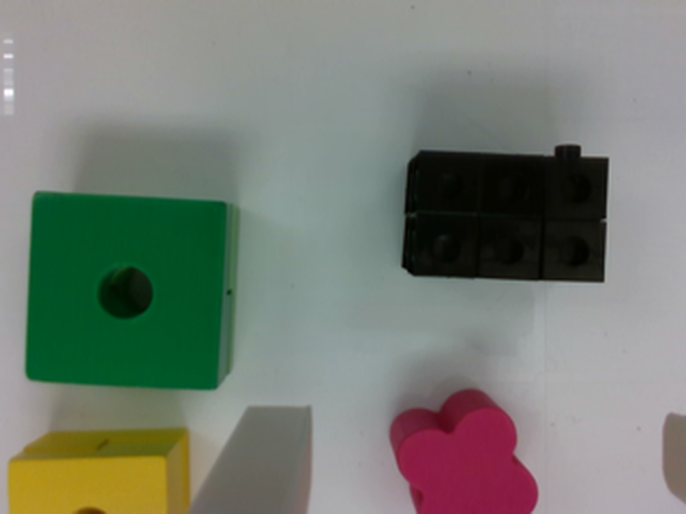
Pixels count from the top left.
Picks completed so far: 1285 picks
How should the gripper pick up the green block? Grip it by two opposite sides.
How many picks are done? 1285 picks
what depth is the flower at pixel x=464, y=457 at 8.4 inches.
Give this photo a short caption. Colourful toy-like pieces on a white surface, seen from above.
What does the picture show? A white surface holds a green block with a hole, a yellow block, a black piece made of joined cubes and a pink flower-like shape, with gripper fingers at the edge.
